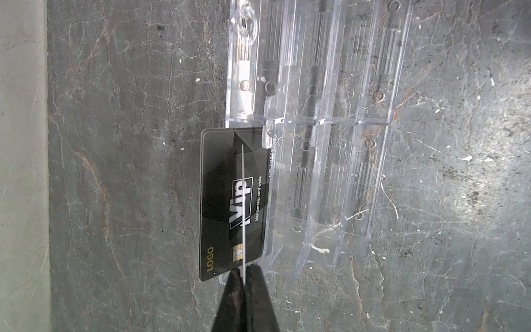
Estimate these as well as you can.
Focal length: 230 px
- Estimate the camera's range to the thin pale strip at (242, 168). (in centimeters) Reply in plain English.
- Roughly 13.8 centimeters.
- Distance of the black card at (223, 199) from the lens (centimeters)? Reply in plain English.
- Depth: 13.4 centimeters.
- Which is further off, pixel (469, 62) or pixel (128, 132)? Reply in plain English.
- Pixel (128, 132) sits farther back.
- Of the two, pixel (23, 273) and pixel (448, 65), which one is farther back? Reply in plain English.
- Pixel (23, 273) is further away.
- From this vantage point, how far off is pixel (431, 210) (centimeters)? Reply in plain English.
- Pixel (431, 210) sits about 20.7 centimeters away.
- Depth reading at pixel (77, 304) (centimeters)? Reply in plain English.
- 37.3 centimeters.
